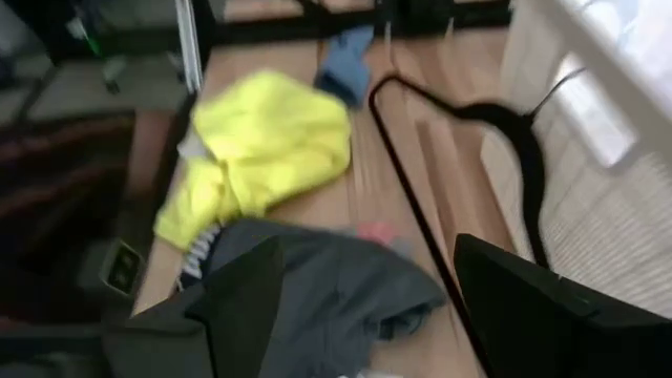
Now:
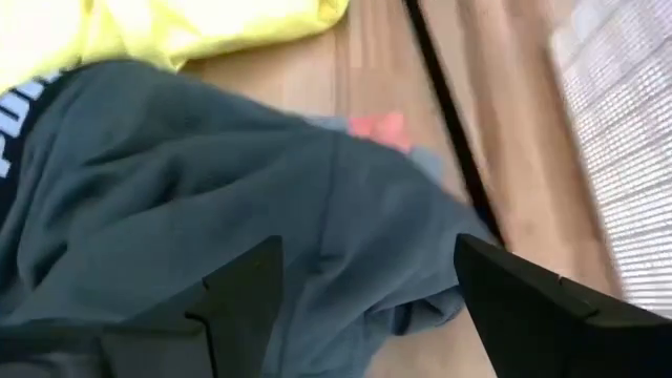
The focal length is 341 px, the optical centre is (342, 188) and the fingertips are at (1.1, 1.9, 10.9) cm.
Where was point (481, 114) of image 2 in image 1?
[439, 210]
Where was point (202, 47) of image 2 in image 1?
[274, 198]
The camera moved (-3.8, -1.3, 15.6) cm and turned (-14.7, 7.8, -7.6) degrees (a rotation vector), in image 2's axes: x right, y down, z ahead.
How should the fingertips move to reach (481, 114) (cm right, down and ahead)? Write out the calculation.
Match in image 1: (439, 210)
Lens distortion: small
Corrected for the turn = (439, 210) rotated by (14.7, -7.8, 7.6) degrees = (393, 132)
Parallax in x = 393 - 481 = -88 px
Pixels from centre = 393 - 342 = 51 px
Depth = (focal length · move right - pixels from centre · move ahead) / parallax = (341 · (-3.8) - 51 · 15.6) / (-88) = (-1295.8 - 795.6) / (-88) = -2091.4 / (-88) = 23.8 cm
Right of the camera = (x - centre x) · depth / focal length = (481 - 342) · 23.8 / 341 = 9.7 cm
Down from the camera = (y - centre y) · depth / focal length = (114 - 188) · 23.8 / 341 = -5.2 cm
Offset = (right, down, depth) - fingertips = (9.7, -5.2, 23.8) - (1.1, 1.9, 10.9) = (8.6, -7.1, 12.9) cm
Would closing now pinch that exact spot? no
